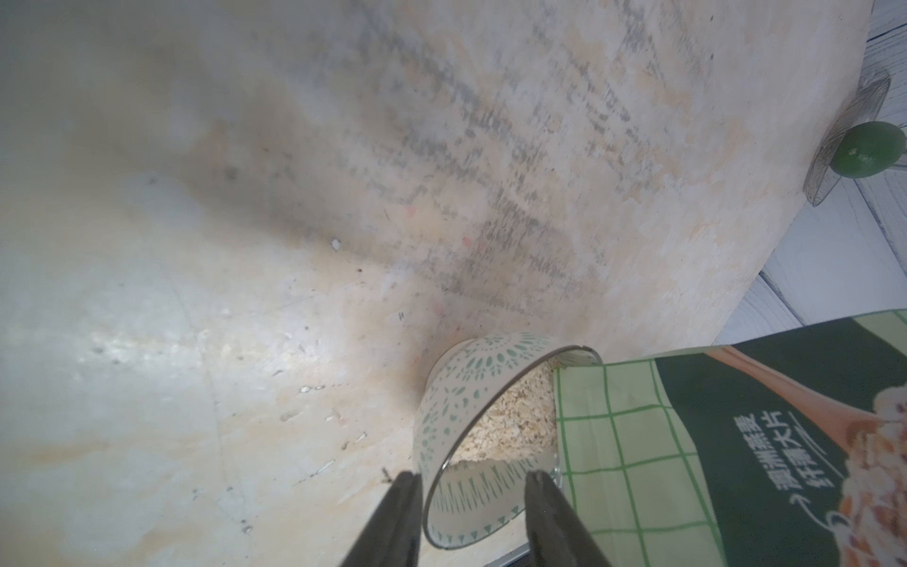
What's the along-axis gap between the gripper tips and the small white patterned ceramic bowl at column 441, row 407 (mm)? 38 mm.
